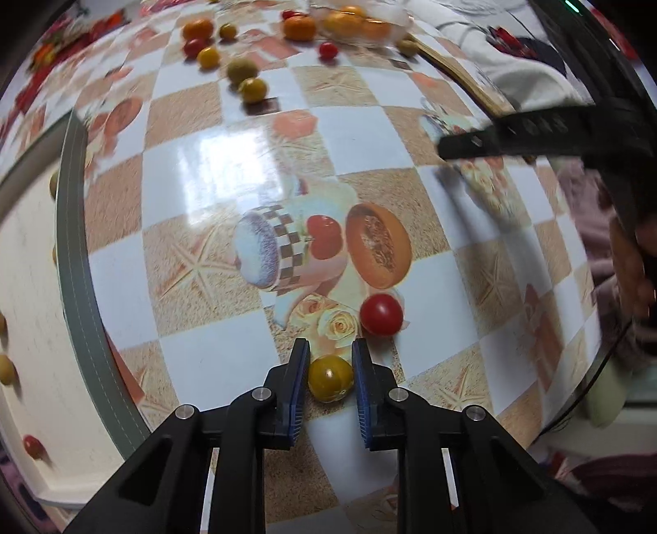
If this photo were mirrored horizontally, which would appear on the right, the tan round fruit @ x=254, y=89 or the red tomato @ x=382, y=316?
The tan round fruit
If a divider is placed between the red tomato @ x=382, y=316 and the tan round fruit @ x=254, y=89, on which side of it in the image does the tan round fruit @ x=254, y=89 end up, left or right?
Left
